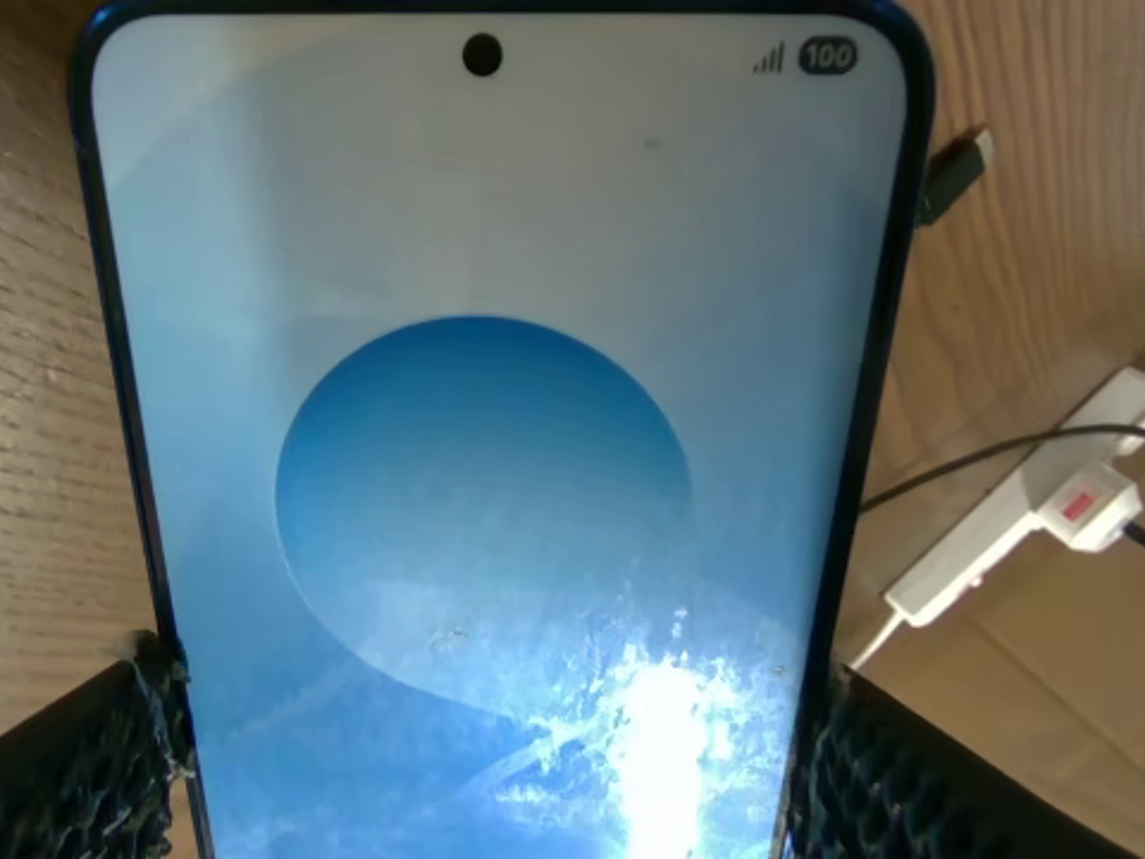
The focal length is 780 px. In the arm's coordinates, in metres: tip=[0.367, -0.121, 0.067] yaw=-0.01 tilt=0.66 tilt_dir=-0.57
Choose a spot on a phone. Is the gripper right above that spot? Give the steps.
Phone: pixel (499, 230)
Spot straight below the gripper: (490, 704)
Offset right in the image ≈ 0.012 m
Offset up in the image ≈ 0.052 m
Image right, in the arm's axes = (cos(yaw), sin(yaw)) = (cos(-0.01), sin(-0.01)) = (1.000, -0.010)
Image up, in the arm's axes = (-sin(yaw), cos(yaw)) = (0.010, 1.000)
Move = offset right × image right + offset up × image up = 0.012 × (1.000, -0.010) + 0.052 × (0.010, 1.000) = (0.013, 0.052) m
Target = tip + move = (0.367, -0.121) + (0.013, 0.052) = (0.380, -0.069) m
Length of the move = √(0.013² + 0.052²) = 0.054 m
Lined up (within 0.02 m)? 0.054 ≥ 0.02, so no
